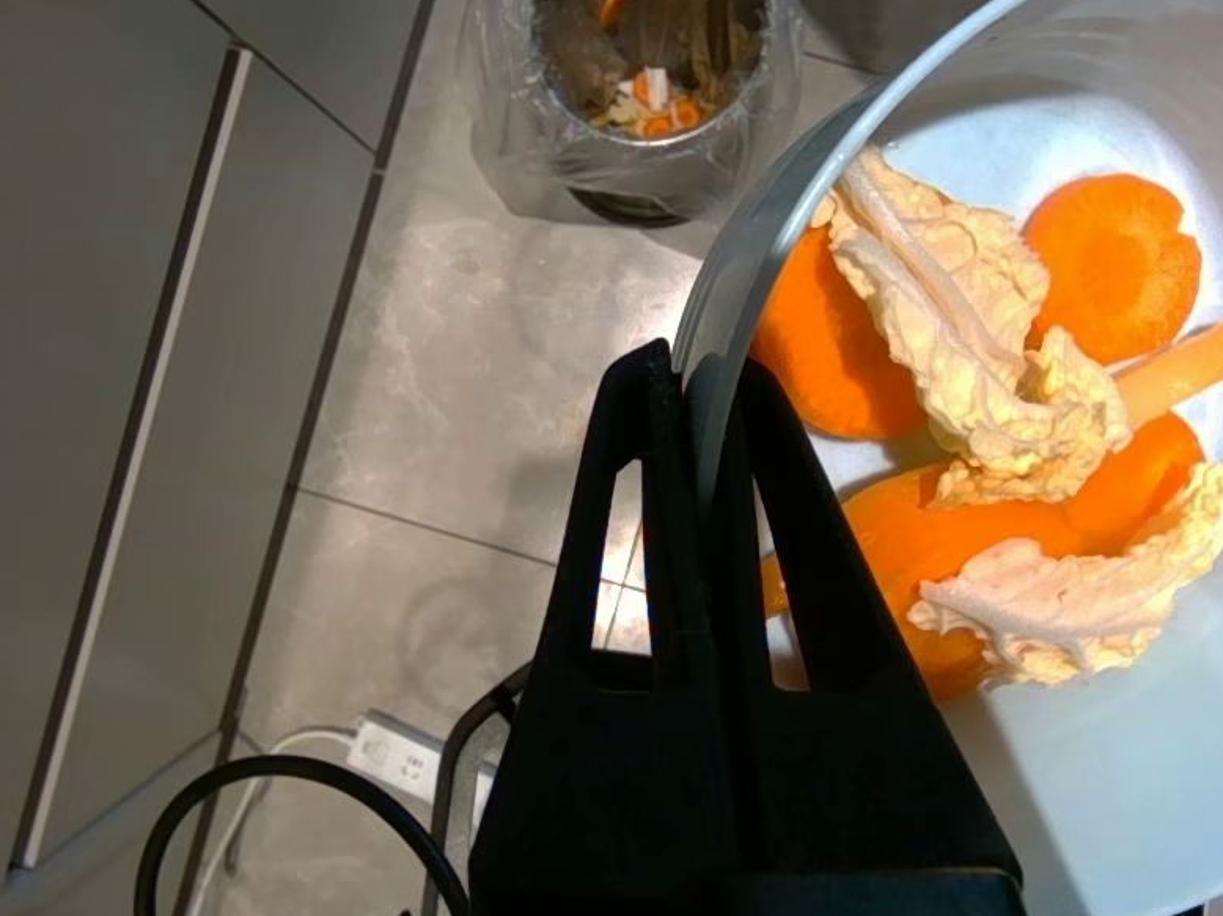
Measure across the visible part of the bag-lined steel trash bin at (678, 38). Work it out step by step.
Actual size ~ 24.8 cm
Endpoints: (478, 38), (796, 38)
Apparent size = 796 - 478 = 318 px
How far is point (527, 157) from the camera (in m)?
0.831
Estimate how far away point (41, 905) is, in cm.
72.4
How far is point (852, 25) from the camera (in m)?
1.065
